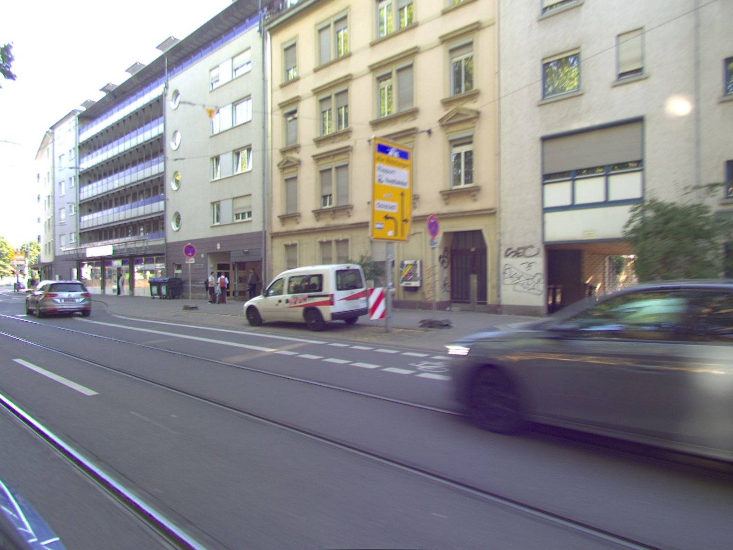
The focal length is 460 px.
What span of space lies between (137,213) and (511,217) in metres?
31.2

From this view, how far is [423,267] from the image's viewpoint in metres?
17.9

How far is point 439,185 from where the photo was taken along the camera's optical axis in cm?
1745

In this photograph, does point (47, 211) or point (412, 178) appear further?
point (47, 211)

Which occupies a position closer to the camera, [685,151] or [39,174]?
[685,151]

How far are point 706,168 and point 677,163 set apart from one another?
67 centimetres

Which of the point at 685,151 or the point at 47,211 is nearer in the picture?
the point at 685,151

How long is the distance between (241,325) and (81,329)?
449 cm

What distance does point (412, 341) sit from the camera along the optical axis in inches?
389

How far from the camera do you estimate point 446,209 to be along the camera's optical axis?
1704 centimetres

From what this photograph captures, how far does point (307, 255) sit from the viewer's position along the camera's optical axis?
22.7 meters

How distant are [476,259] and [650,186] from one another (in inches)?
246

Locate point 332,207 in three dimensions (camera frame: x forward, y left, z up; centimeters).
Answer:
(2122, 155, 305)

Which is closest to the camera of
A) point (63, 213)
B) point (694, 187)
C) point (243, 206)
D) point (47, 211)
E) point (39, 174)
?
point (694, 187)

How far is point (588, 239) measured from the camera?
47.8ft

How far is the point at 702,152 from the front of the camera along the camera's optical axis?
11895 millimetres

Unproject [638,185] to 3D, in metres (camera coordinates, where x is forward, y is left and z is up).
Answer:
(12.92, -7.81, 2.47)

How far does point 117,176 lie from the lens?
39073 millimetres

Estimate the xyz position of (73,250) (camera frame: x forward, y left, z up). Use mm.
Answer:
(43193, 27255, 2173)

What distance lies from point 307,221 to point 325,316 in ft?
36.6

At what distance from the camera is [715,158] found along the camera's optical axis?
38.3 feet

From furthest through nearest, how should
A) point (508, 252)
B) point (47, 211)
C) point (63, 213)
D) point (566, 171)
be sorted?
point (47, 211) → point (63, 213) → point (508, 252) → point (566, 171)

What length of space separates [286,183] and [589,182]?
1517 centimetres
